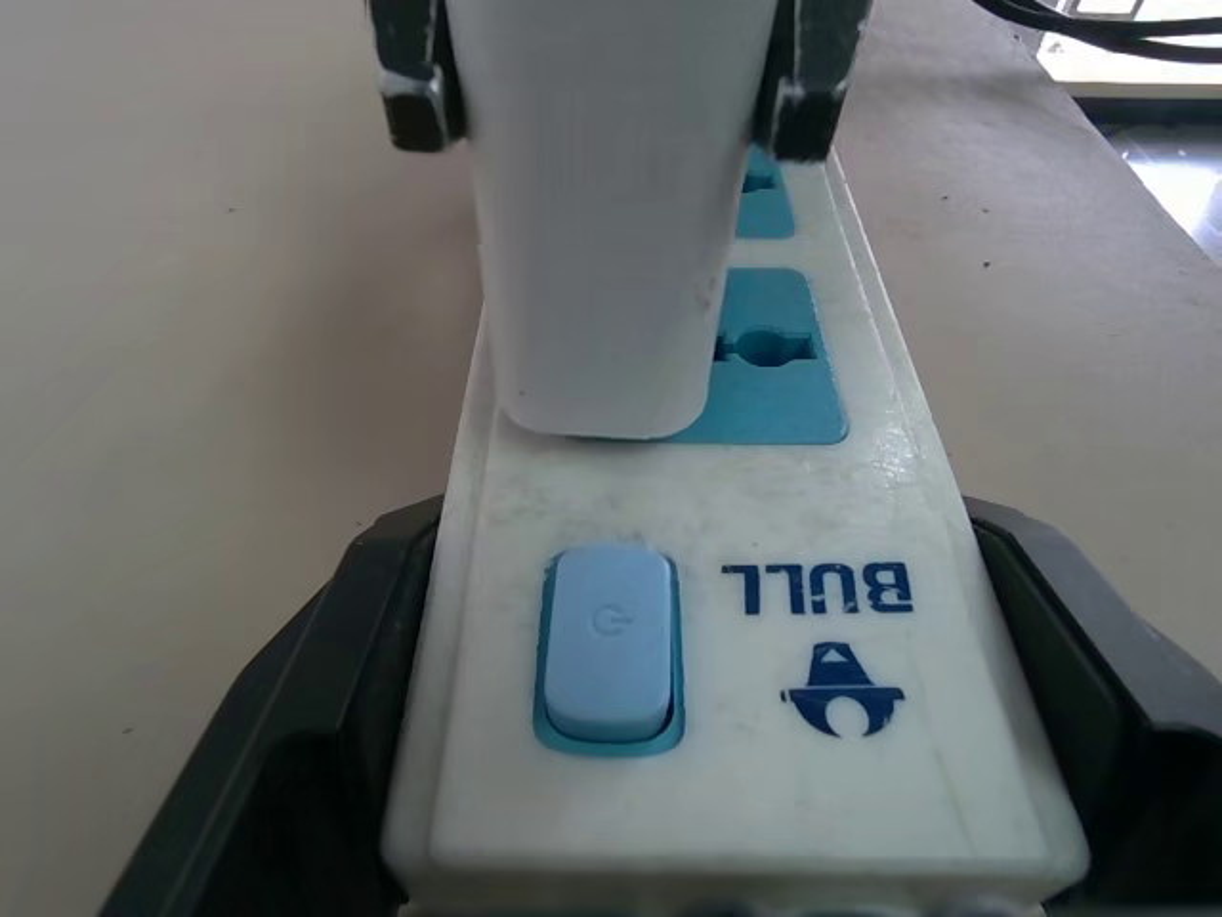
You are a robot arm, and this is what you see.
Report the vector from the camera to the white charger as three numbers in inches, with axes x right, y down, z forward. Answer: [0.0, -0.8, 2.5]
Identify the blue socket and give its position relative to the camera as x, y, z in inches, using the axes x right, y down, z forward. Answer: [0.9, -0.6, 4.1]
The camera defines the axes x right, y down, z forward. What's the position of the pale blue switch relative to it in inches? Answer: [0.0, 0.7, 2.8]
Where in 3D space is the power strip, relative to the camera? Use the camera axes x right, y down, z forward and give the answer in inches. Answer: [0.6, 0.7, 2.9]
